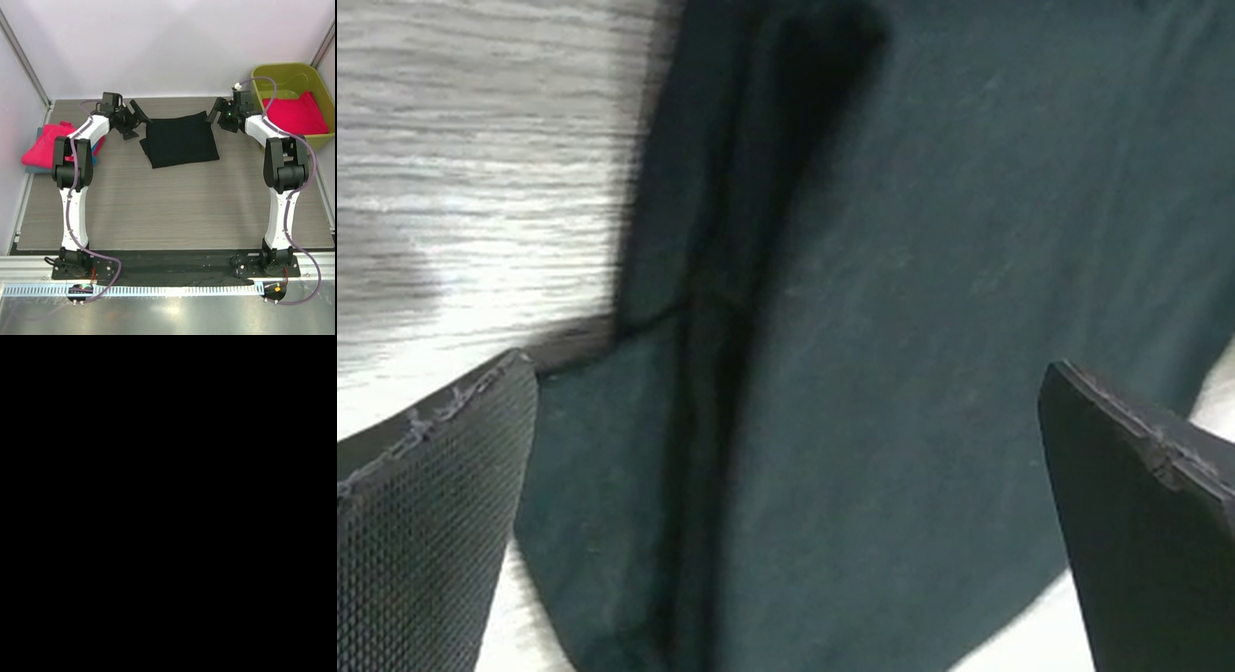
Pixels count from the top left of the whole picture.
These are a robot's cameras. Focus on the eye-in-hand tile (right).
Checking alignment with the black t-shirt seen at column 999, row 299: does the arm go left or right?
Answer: right
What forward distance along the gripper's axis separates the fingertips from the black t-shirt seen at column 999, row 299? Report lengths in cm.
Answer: 6.2
